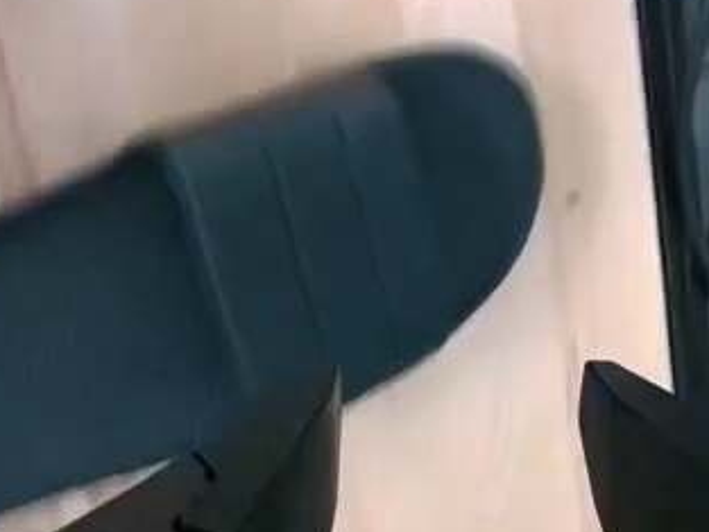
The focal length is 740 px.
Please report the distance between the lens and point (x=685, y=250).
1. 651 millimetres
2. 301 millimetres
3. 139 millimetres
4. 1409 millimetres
2
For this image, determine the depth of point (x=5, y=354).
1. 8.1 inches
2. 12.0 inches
1
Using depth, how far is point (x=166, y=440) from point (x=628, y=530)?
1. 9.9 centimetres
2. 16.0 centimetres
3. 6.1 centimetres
2
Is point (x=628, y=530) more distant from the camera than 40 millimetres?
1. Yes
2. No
1
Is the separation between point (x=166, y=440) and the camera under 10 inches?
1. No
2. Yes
2
